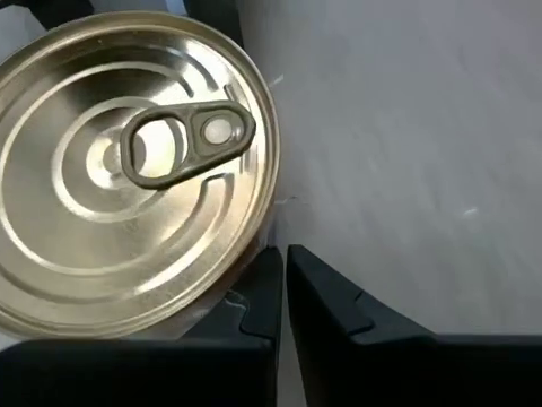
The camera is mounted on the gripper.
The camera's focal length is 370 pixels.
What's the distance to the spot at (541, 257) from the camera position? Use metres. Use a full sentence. Looking through the camera, the spot at (541, 257) is about 0.118 m away.
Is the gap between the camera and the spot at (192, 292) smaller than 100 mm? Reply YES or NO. YES
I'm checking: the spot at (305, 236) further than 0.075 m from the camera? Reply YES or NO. YES
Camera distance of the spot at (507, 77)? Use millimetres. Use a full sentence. Measured from the camera, the spot at (507, 77) is 143 mm away.
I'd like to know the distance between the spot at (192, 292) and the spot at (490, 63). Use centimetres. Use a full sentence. In the real scene, the spot at (192, 292) and the spot at (490, 63) are separated by 14.3 cm, point to point.
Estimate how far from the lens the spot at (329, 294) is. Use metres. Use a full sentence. Measured from the camera, the spot at (329, 294) is 0.075 m away.
